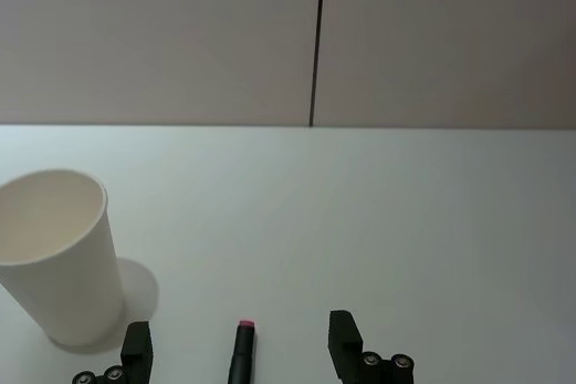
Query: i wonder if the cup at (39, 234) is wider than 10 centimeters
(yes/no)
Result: No.
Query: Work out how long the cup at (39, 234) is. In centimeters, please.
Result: Roughly 12.5 centimeters.
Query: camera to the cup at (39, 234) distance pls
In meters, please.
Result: Estimated at 0.312 meters.
